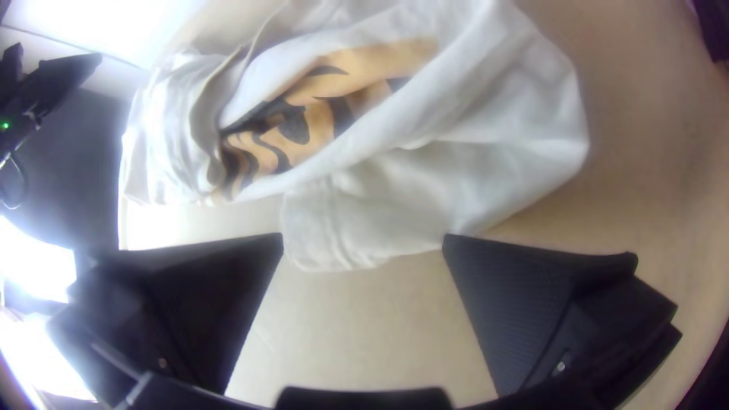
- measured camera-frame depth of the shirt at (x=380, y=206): 13.2 centimeters
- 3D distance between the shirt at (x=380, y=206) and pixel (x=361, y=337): 9.1 centimeters
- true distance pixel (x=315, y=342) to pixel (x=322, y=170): 12.8 centimeters
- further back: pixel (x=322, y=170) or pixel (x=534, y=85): pixel (x=322, y=170)
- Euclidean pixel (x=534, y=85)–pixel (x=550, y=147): 3.1 centimeters
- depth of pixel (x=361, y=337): 14.5 centimeters
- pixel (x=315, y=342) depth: 16.1 centimeters
